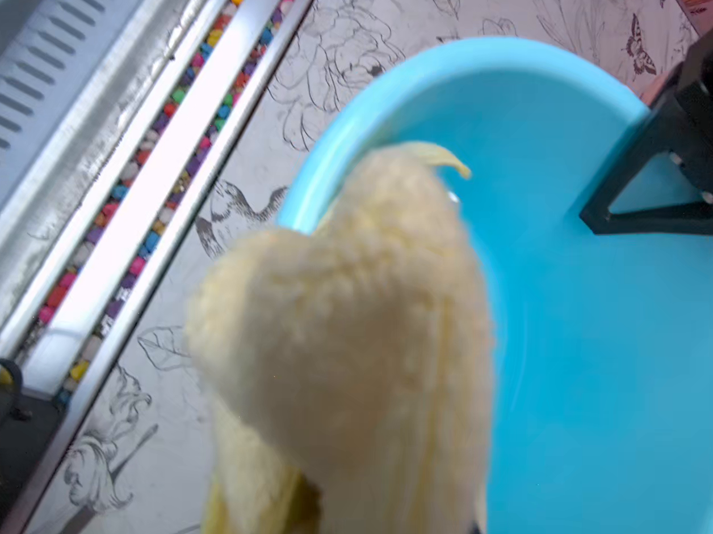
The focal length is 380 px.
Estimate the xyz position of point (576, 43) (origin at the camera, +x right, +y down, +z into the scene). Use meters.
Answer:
(0.286, -0.271, 0.445)

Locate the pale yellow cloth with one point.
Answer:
(345, 315)

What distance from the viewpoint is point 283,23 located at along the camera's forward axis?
1.028 ft

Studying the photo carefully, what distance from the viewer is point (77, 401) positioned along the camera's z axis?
0.920ft

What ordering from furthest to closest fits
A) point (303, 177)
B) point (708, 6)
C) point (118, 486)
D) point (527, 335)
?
1. point (708, 6)
2. point (118, 486)
3. point (527, 335)
4. point (303, 177)

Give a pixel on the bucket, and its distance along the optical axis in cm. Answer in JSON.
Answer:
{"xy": [609, 343], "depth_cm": 20.8}

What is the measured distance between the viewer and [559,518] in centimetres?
19.0

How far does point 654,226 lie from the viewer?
0.542ft

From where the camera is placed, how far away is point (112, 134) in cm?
27.7

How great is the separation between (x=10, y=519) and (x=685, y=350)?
396mm

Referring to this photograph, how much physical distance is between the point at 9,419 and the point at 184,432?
0.094 metres

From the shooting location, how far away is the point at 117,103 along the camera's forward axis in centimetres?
27.7

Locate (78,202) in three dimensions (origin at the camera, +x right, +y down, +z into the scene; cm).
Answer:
(-17.7, -4.0, 27.3)

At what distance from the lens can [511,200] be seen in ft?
0.725

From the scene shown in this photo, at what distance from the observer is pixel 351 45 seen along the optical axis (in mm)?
334

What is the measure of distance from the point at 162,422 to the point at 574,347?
0.927 feet

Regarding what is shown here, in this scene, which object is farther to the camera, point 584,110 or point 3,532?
point 3,532

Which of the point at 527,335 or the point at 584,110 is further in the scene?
the point at 527,335

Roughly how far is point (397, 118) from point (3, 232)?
0.849 feet
